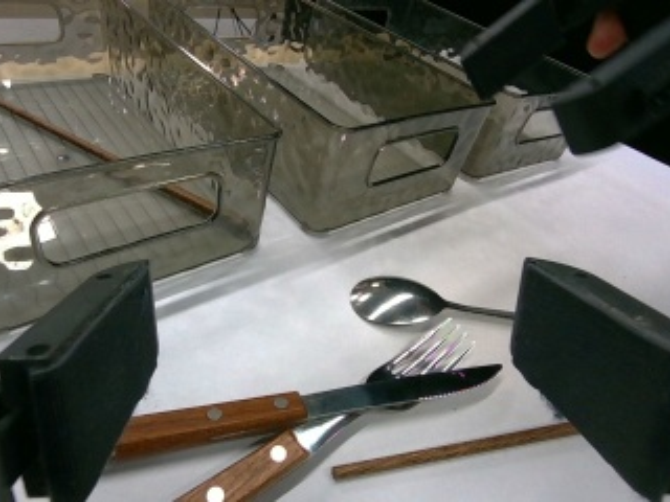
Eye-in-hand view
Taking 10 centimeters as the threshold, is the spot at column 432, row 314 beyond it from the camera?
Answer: Yes.
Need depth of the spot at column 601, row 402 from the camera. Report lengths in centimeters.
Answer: Approx. 7.5 centimeters.
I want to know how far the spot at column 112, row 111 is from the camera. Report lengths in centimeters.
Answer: Approx. 34.6 centimeters.
